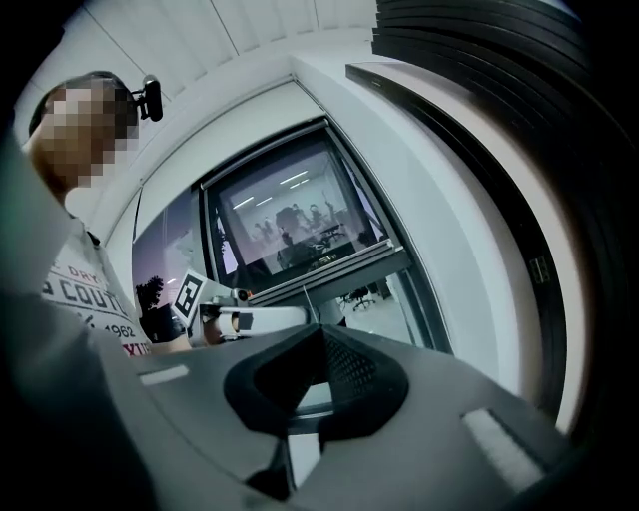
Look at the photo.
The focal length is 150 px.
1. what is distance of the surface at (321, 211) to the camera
It's 655 mm away.
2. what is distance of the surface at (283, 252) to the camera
It's 647 mm away.
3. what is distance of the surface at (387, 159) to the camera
It's 445 mm away.
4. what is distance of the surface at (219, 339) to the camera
It's 149 mm away.
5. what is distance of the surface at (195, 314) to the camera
It's 138 mm away.
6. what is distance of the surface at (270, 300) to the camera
It's 579 mm away.
